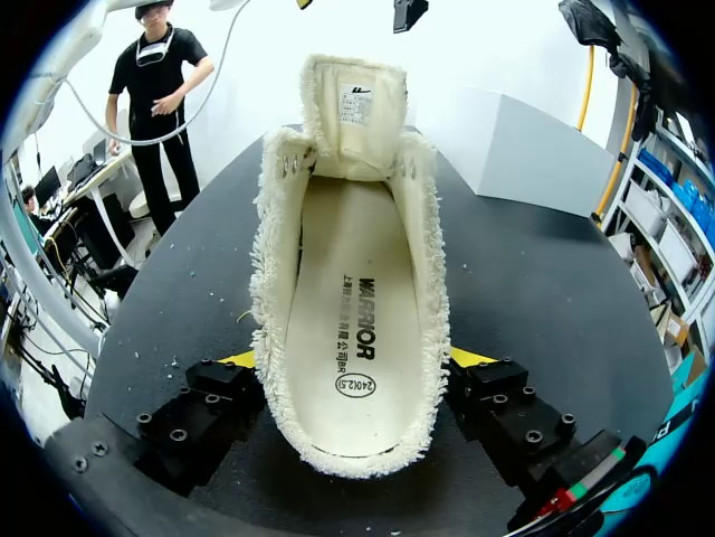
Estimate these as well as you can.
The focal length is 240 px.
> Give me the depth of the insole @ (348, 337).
The camera depth at the insole @ (348, 337) is 10 centimeters.
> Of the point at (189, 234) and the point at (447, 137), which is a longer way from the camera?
In this photo, of the point at (189, 234) and the point at (447, 137), the more distant one is the point at (447, 137).
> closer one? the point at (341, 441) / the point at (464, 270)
Between the point at (341, 441) and the point at (464, 270), the one that comes first in depth is the point at (341, 441).
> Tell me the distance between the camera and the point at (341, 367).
The distance between the lens and the point at (341, 367) is 9 centimeters.
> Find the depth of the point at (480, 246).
The estimated depth of the point at (480, 246) from the camera is 20 centimeters.
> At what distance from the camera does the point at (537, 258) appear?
The point at (537, 258) sits 19 centimeters from the camera.
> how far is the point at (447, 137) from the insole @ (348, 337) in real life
The straight-line distance between the insole @ (348, 337) and the point at (447, 137) is 39 centimeters.
